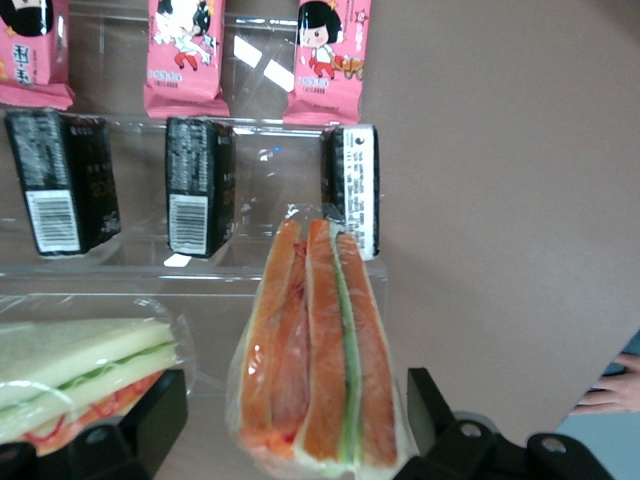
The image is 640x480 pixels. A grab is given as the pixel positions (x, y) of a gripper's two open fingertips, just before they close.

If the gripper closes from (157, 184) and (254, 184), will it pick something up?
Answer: Yes

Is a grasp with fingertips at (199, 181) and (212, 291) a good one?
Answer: No

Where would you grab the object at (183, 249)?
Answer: [[159, 187], [253, 189]]

